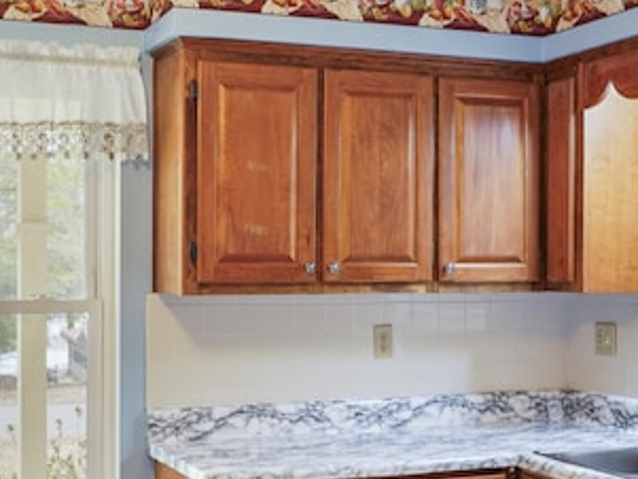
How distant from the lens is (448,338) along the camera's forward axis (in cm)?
374

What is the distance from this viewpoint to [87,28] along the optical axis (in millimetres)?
3341

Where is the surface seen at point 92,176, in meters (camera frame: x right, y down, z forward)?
(-0.72, -0.20, 3.39)

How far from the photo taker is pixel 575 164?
11.3ft

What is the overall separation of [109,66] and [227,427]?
3.89ft

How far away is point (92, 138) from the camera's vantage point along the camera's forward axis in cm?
326

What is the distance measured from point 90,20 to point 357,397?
4.88 ft

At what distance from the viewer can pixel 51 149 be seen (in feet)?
10.6

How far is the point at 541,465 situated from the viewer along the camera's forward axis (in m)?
3.05

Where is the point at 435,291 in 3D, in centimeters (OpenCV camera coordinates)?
(37, 16, 341)

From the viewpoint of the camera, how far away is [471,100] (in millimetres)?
3478

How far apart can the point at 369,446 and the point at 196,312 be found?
0.69 metres

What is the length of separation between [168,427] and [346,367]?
2.08ft

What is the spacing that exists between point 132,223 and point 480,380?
4.38ft

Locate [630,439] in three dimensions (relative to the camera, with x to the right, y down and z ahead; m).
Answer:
(0.98, 0.63, 3.42)

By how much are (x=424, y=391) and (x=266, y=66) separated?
1.25 metres

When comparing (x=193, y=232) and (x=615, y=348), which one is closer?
(x=193, y=232)

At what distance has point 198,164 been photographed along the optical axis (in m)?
3.13

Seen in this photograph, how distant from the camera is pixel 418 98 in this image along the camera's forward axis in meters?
3.39
